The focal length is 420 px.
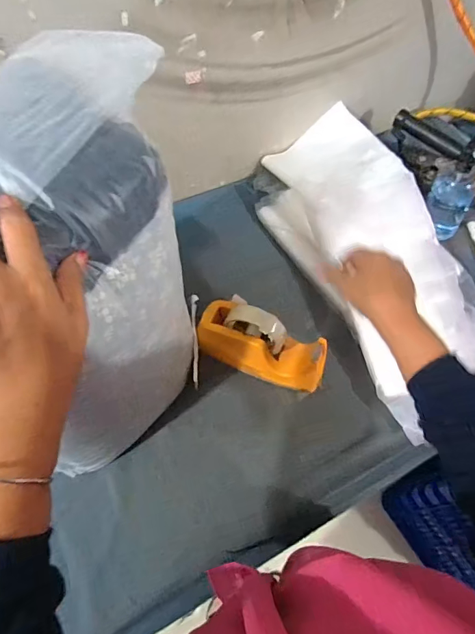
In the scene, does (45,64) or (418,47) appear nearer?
(45,64)

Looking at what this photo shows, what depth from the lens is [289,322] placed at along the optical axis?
729 mm

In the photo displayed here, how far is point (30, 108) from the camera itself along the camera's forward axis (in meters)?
0.298

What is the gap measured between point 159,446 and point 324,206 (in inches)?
18.22

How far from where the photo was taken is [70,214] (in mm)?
294

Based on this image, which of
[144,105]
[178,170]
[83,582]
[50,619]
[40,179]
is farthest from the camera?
[178,170]

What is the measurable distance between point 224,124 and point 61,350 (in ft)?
1.948

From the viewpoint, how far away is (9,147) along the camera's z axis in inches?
11.24

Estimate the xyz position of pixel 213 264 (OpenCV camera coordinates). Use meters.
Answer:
(-0.046, -0.100, 0.796)

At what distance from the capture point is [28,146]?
288 millimetres

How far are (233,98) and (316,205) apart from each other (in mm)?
222

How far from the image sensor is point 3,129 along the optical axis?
0.288 metres

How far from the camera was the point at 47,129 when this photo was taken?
29.5 cm

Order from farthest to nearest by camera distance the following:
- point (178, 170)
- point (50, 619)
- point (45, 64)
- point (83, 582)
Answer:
point (178, 170), point (83, 582), point (45, 64), point (50, 619)

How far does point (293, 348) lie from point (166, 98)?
1.386ft

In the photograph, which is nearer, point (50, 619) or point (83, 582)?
point (50, 619)

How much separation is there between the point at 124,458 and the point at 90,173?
415mm

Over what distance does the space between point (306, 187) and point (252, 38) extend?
248mm

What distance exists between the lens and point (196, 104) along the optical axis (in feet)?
2.183

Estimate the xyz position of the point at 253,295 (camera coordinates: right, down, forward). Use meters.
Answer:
(0.030, -0.040, 0.769)

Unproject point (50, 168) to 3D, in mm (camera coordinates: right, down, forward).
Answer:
(-130, -103, 289)

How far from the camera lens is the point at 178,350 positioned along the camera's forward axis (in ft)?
1.695
